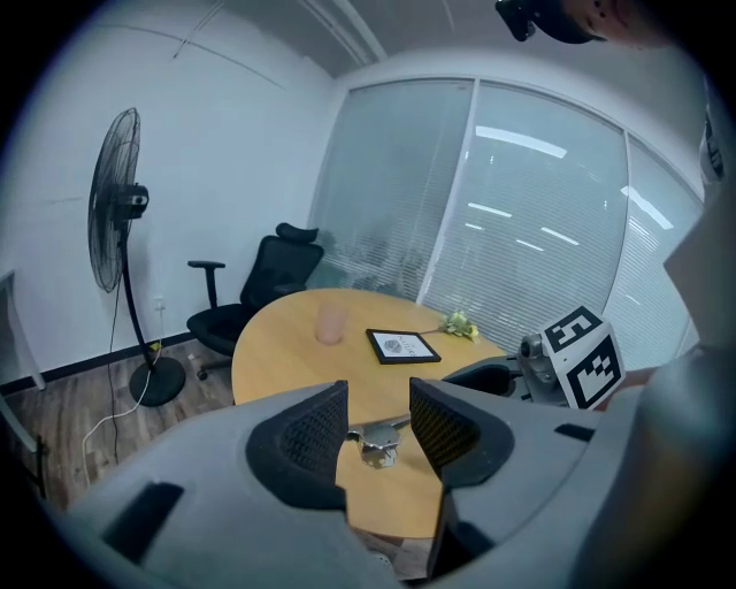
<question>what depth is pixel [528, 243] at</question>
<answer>69.5 centimeters</answer>
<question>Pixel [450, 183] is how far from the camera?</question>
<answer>84.9 centimeters</answer>
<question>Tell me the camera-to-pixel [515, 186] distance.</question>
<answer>67.3 centimeters</answer>
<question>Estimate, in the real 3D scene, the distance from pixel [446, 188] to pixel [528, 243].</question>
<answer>53.9 centimeters</answer>
